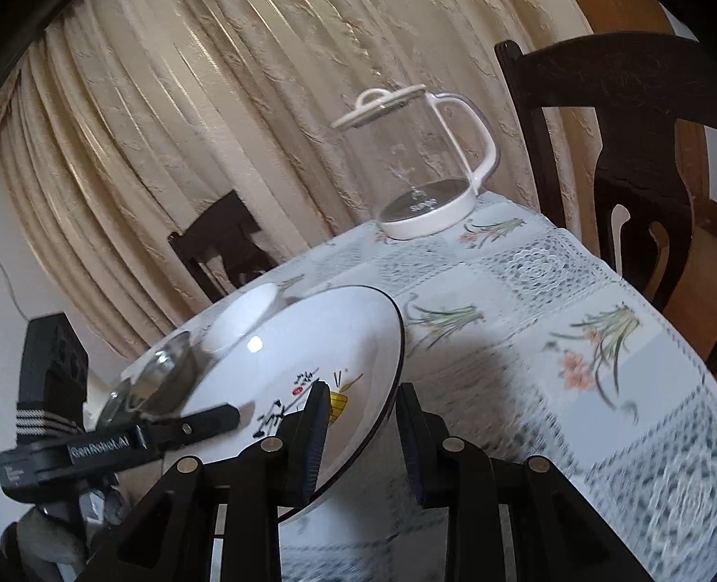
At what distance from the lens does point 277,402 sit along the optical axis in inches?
6.93

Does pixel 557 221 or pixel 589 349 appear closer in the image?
pixel 589 349

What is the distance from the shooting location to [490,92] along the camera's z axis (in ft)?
1.812

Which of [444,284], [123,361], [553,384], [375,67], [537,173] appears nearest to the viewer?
[553,384]

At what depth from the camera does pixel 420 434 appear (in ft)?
0.269

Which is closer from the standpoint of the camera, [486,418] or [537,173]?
[486,418]

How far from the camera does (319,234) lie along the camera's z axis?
0.679 meters

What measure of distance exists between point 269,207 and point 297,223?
0.079 m

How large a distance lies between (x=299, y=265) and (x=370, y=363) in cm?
36.8

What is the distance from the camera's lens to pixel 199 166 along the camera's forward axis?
0.689 meters

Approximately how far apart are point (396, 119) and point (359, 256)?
200mm

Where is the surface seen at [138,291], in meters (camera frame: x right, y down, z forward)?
(-0.804, -0.018, 0.827)

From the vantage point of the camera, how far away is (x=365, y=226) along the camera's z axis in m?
0.497

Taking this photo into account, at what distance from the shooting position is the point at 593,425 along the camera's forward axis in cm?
9.9

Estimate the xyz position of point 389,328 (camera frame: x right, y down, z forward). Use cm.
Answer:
(1.7, 2.1, 16.1)

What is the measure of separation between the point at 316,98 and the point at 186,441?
2.371 feet

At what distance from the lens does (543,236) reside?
0.787ft
